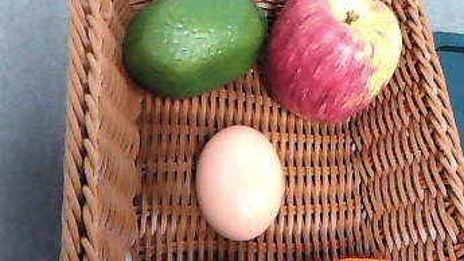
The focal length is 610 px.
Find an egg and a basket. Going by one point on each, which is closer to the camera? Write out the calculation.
Egg: at (238, 170), depth: about 29.4 cm
Basket: at (375, 182), depth: about 34.9 cm
Compare the depths: 29.4 < 34.9
Closer to the camera: egg
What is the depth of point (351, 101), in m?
0.325
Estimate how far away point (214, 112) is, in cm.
34.6
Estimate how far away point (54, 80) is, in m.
0.335
